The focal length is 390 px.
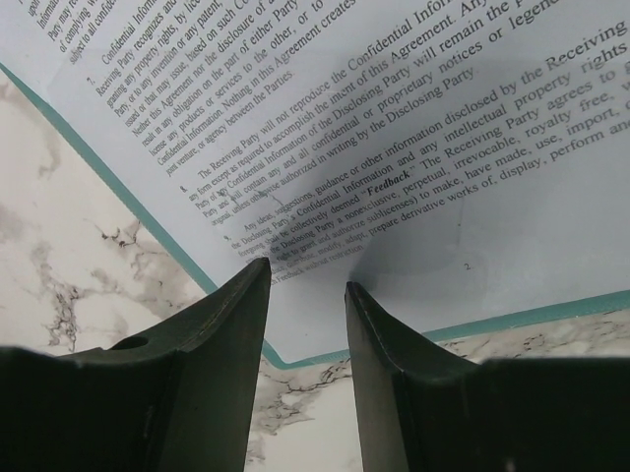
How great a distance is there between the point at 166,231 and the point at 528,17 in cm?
14.7

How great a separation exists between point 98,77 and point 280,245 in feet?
0.284

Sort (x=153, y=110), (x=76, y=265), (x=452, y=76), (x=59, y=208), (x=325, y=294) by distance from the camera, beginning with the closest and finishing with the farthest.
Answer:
(x=452, y=76)
(x=153, y=110)
(x=325, y=294)
(x=59, y=208)
(x=76, y=265)

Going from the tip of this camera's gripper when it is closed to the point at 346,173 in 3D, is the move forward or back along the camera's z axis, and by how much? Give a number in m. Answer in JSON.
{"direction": "back", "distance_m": 0.027}

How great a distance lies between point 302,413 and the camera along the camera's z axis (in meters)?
0.223

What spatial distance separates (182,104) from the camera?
128 millimetres

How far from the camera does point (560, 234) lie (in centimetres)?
11.1

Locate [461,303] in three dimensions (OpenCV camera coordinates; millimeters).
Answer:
(51, 22, 138)

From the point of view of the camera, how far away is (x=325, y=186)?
12.8 centimetres

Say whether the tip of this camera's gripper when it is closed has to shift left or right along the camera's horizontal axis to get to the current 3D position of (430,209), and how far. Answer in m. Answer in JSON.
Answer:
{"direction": "right", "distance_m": 0.042}

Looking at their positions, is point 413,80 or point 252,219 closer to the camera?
point 413,80

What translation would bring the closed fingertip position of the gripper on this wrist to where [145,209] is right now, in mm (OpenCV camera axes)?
(-67, -32, 15)

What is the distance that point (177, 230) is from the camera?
16.5 cm

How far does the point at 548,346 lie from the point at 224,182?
0.430ft

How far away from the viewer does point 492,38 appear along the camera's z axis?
0.293 feet

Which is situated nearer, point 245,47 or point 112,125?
point 245,47

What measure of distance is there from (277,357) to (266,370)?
0.018 metres

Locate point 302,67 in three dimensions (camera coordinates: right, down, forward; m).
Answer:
(-0.004, -0.049, 0.107)

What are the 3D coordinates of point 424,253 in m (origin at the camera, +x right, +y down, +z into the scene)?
(0.036, 0.004, 0.130)

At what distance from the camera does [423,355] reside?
0.077 m

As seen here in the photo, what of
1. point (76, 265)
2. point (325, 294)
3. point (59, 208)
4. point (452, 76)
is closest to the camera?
point (452, 76)

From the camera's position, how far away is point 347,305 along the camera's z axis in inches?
5.18

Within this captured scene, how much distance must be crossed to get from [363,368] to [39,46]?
151 millimetres

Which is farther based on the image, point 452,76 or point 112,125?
point 112,125

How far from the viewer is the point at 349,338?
12.5 cm

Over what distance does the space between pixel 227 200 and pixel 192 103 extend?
0.119ft

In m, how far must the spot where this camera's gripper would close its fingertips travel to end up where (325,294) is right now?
0.013
